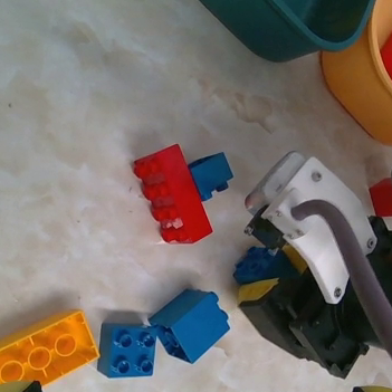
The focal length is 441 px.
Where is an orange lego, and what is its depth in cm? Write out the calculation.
Pixel: (36, 349)
Edges: (23, 329), (48, 383)
Apparent span = √((48 - 23)² + (383 - 329)²) = 60 px
Physical span ≈ 3.4 cm
Distance = focal length × physical span / apparent span = 441 × 3.4 / 60 = 25.0 cm
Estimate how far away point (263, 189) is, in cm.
23.8
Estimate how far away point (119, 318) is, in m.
0.30
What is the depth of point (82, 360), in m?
0.26
